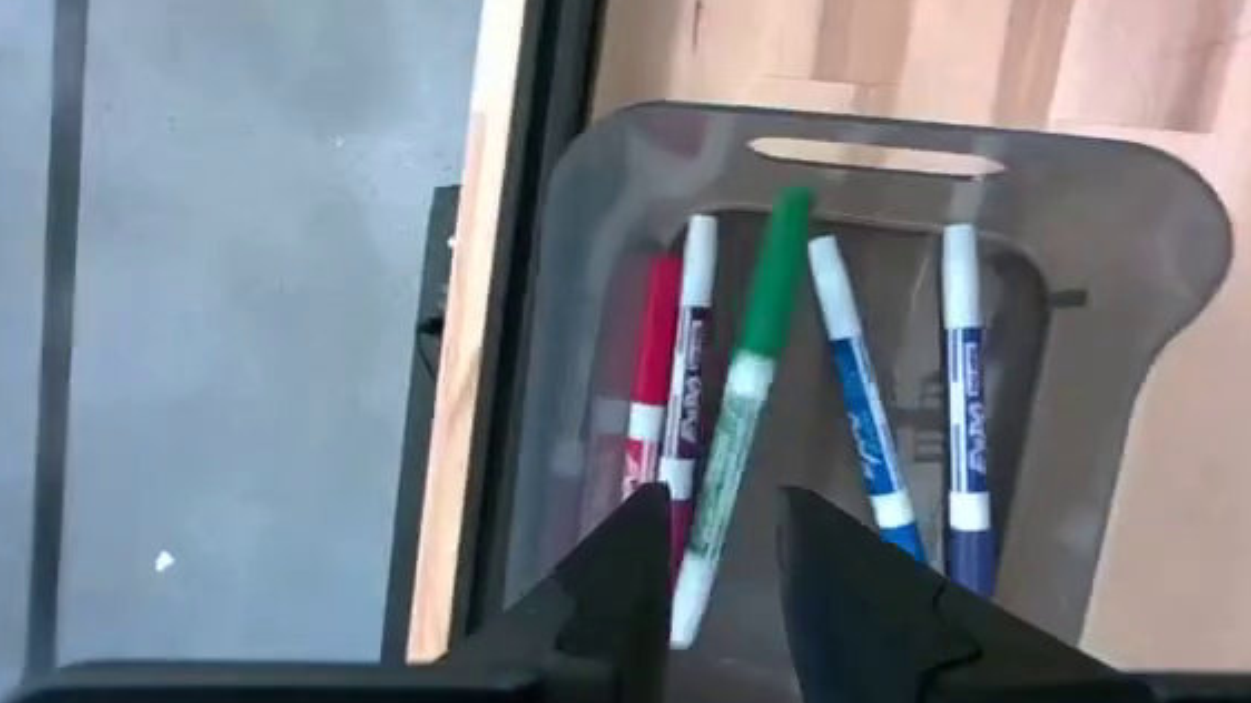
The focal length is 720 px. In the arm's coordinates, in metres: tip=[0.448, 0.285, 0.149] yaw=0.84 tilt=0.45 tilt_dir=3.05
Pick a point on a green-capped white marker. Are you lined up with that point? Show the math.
Green-capped white marker: at (737, 414)
Where the gripper would land: (811, 463)
Offset right in the picture: about -0.021 m
Offset up in the picture: about 0.015 m
Picture right, in the arm's axes = (cos(yaw), sin(yaw)) = (cos(0.84), sin(0.84)) = (0.667, 0.745)
Picture up, in the arm's axes = (-sin(yaw), cos(yaw)) = (-0.745, 0.667)
Move = offset right * picture right + offset up * picture up = -0.021 * (0.667, 0.745) + 0.015 * (-0.745, 0.667) = (-0.025, -0.006) m
Goal = tip + move = (0.448, 0.285) + (-0.025, -0.006) = (0.423, 0.279) m
Length of the move = sqrt((-0.025)^2 + (-0.006)^2) = 0.026 m
Lined up (within 0.02 m)? 0.026 >= 0.02, so no
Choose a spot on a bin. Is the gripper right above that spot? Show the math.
Bin: at (1111, 214)
Where the gripper would land: (811, 463)
Offset right in the picture: about 0.085 m
Offset up in the picture: about 0.070 m
Picture right, in the arm's axes = (cos(yaw), sin(yaw)) = (cos(0.84), sin(0.84)) = (0.667, 0.745)
Picture up, in the arm's axes = (-sin(yaw), cos(yaw)) = (-0.745, 0.667)
Move = offset right * picture right + offset up * picture up = 0.085 * (0.667, 0.745) + 0.070 * (-0.745, 0.667) = (0.005, 0.110) m
Goal = tip + move = (0.448, 0.285) + (0.005, 0.110) = (0.453, 0.395) m
Length of the move = sqrt(0.005^2 + 0.110^2) = 0.110 m
Lined up (within 0.02 m)? 0.110 >= 0.02, so no
